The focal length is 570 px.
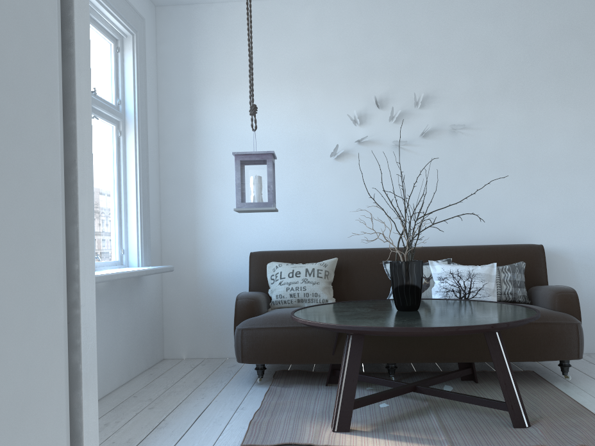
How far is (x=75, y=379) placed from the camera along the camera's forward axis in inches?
27.8

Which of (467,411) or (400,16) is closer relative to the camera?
(467,411)

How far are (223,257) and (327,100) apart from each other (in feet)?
4.83

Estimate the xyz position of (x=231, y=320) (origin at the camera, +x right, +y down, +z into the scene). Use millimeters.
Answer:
(-521, 764, 4456)

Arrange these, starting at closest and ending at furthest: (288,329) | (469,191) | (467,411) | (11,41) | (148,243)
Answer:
(11,41), (467,411), (288,329), (148,243), (469,191)

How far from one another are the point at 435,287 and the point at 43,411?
344 centimetres

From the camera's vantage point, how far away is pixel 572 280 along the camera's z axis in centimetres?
424

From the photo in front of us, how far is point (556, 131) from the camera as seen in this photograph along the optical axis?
4.29 meters

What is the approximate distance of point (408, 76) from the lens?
4.40 metres

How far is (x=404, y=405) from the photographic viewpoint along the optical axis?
9.79ft

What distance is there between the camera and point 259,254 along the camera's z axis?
423cm

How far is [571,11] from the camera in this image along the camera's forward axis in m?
4.31

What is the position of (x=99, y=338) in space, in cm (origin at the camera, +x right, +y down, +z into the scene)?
(-117, 68, 335)

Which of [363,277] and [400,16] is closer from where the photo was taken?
[363,277]

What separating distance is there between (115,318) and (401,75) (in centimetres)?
274

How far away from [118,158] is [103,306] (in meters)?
1.04

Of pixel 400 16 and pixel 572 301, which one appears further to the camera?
pixel 400 16

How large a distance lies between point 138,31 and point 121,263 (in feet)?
5.31

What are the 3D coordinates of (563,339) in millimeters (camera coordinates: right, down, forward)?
(1564, 683, 3304)

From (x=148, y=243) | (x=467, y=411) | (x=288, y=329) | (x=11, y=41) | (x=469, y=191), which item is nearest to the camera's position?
(x=11, y=41)

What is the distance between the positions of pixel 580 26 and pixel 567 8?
0.17m

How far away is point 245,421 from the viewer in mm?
2800

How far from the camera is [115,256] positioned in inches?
151
